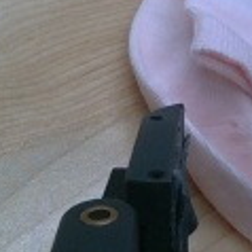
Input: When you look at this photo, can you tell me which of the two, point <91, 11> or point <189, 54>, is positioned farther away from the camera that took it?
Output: Point <91, 11>
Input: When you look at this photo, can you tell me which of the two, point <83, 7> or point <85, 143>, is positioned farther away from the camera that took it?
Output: Point <83, 7>
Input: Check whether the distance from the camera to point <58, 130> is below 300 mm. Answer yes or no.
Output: Yes
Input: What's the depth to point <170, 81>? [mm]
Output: 119 mm
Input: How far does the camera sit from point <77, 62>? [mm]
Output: 138 mm
